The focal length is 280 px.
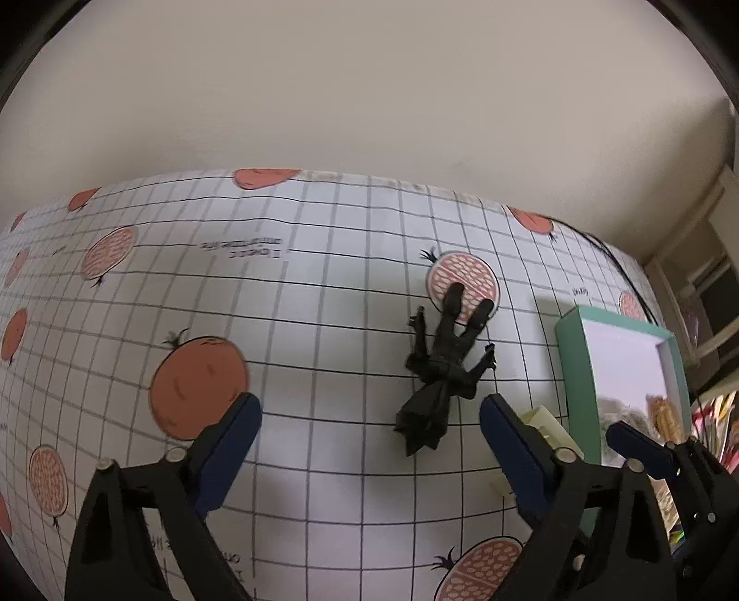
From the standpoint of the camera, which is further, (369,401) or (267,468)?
(369,401)

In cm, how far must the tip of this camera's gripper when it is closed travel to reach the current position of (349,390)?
3.0

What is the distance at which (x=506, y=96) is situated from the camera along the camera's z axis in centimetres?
19.6

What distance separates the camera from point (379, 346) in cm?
17.3

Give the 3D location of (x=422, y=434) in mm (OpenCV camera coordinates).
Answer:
(26, 57, 130)

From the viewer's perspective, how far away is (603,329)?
0.198 meters

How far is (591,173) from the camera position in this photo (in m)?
0.245

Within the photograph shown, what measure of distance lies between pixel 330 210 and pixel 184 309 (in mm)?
139

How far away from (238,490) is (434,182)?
1.130 feet

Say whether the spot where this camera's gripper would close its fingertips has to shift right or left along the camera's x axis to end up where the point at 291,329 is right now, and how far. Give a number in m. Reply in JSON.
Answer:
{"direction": "left", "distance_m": 0.047}

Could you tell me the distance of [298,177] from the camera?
242 mm

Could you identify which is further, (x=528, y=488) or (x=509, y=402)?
(x=509, y=402)

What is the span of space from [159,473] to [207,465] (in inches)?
0.61

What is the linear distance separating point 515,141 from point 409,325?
0.250m

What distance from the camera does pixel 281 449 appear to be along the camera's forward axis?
0.136 metres

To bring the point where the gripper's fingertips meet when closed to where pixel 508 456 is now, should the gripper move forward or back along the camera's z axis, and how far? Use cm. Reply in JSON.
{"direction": "back", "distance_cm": 4.9}

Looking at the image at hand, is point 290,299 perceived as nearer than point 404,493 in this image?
No

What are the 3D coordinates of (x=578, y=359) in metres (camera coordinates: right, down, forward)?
(0.155, 0.031, 0.165)

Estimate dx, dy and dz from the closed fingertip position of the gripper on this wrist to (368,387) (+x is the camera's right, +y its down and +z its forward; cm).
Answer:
(0.0, 0.5, 3.0)

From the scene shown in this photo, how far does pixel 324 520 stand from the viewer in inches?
4.73

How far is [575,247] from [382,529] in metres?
0.343

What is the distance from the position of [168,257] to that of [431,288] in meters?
0.207

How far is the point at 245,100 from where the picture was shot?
0.681ft

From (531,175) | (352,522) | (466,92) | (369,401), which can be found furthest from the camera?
(531,175)

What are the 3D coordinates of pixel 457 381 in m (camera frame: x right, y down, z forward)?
(0.047, 0.034, 0.144)

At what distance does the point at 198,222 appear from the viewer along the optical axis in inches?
7.94

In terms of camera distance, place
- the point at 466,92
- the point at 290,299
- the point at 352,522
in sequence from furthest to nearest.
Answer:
the point at 466,92
the point at 290,299
the point at 352,522
